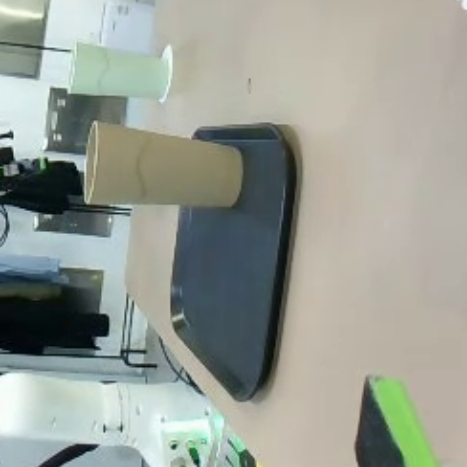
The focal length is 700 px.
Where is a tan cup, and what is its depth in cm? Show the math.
Position in the image: (136, 167)
Opposite edges: (163, 203), (164, 134)
Size in the image = √((164 − 163)² + (203 − 134)²) = 69 px
True size ≈ 7.0 cm
Distance = focal length × true size / size in the image = 700 × 7.0 / 69 = 71.0 cm
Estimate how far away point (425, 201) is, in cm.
40.3
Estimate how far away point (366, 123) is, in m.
0.482
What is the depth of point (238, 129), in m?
0.713
